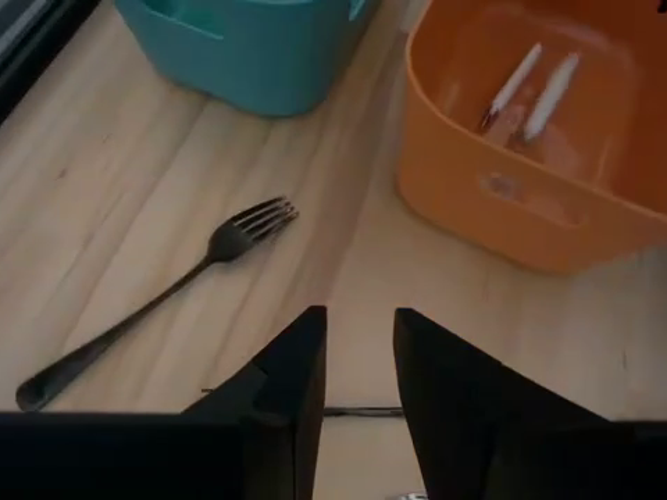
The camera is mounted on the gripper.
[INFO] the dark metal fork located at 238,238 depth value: 295 mm
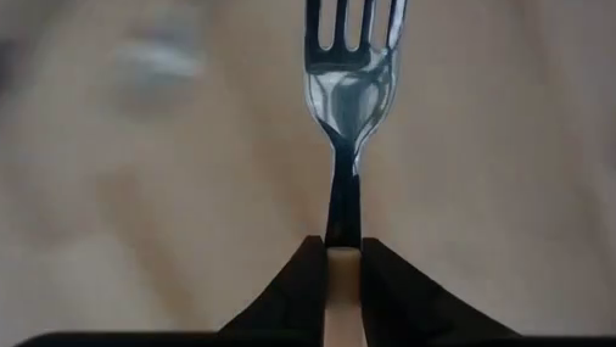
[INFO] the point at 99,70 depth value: 203 mm
